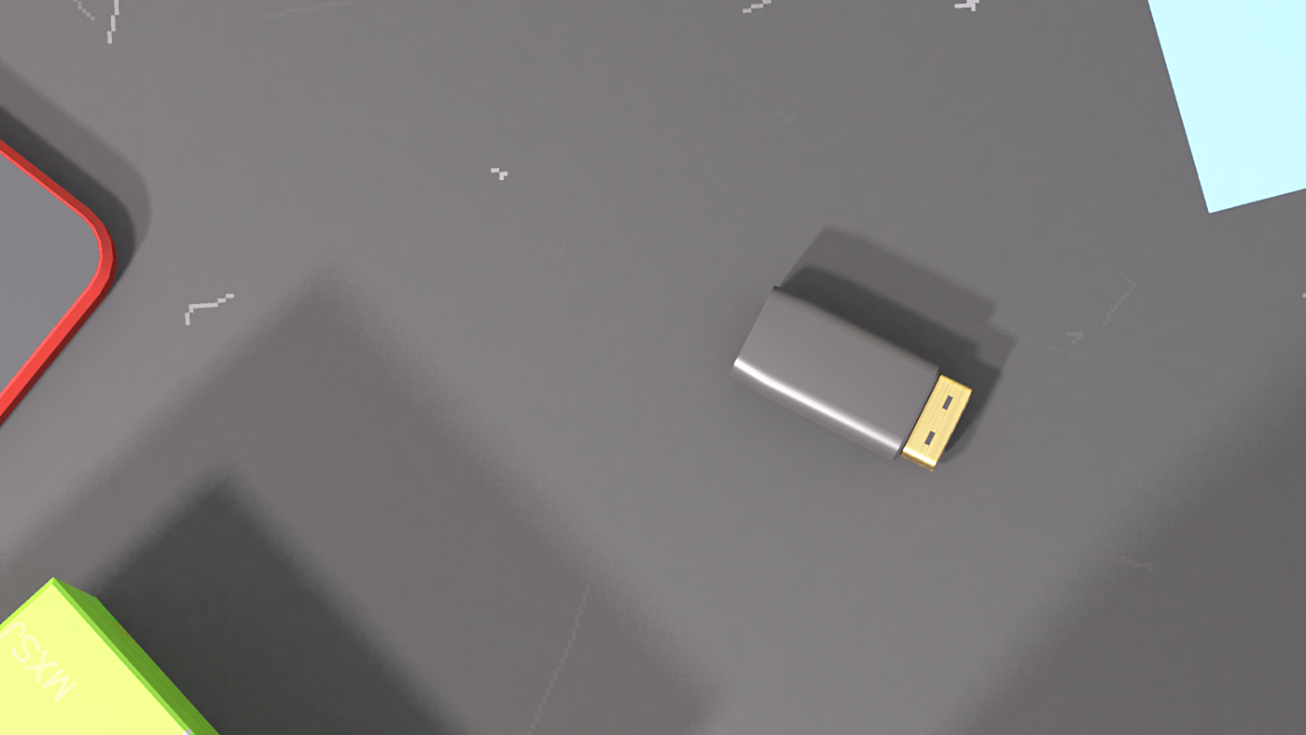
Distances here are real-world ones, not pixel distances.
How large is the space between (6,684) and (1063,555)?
0.174 metres

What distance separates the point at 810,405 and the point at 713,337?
0.023 m

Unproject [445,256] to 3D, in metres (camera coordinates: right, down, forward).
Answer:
(-0.035, -0.019, 0.593)

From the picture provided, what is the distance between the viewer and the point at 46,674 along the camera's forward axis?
0.539 meters

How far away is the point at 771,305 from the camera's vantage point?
58.1cm

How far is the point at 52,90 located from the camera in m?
0.597

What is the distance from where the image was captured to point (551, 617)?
0.584m

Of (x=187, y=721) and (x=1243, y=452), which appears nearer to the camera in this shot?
(x=187, y=721)

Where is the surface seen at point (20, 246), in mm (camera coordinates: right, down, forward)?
(-105, -20, 585)

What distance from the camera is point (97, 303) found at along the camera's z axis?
588 mm

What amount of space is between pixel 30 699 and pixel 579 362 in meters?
0.110

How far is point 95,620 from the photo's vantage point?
0.546 m

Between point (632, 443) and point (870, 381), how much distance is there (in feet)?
0.136

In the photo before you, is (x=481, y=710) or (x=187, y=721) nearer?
(x=187, y=721)

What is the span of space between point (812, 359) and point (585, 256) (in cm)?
4.3

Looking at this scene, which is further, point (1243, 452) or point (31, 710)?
point (1243, 452)

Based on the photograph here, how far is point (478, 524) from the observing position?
587mm

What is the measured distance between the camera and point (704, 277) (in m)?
0.592

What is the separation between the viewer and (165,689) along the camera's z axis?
0.558 m

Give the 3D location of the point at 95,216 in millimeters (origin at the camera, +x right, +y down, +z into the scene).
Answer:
(-93, -25, 587)

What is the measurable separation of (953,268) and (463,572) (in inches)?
3.80
